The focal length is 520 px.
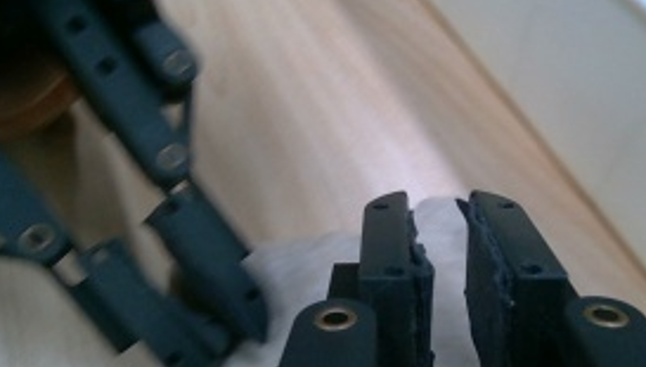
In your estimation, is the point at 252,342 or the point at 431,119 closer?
the point at 252,342

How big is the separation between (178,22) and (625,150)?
7.81 inches

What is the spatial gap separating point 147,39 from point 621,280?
159mm

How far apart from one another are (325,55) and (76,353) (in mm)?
149

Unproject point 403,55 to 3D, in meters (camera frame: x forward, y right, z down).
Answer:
(0.233, 0.037, -0.058)

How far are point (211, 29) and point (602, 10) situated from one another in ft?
0.553

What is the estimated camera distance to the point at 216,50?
23.7 centimetres

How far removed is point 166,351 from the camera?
113 mm

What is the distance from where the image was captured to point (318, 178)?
19.1 centimetres

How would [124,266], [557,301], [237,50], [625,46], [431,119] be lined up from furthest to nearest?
[237,50] → [431,119] → [625,46] → [124,266] → [557,301]

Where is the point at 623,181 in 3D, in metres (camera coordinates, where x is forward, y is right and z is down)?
(0.157, 0.098, -0.001)

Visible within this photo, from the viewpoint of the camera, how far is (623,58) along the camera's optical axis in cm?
14.0

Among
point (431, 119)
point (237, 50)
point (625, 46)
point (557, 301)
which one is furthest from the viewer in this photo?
point (237, 50)

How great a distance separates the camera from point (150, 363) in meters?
0.153

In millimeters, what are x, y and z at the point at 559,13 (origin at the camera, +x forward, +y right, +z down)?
(160, 77, -56)

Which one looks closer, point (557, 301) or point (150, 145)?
point (557, 301)

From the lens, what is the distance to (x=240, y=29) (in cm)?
24.6

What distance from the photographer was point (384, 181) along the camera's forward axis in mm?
190

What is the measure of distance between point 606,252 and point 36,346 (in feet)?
0.598

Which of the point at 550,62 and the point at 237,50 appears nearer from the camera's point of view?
the point at 550,62

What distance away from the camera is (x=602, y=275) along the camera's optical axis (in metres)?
0.163

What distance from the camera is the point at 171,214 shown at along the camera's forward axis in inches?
4.76
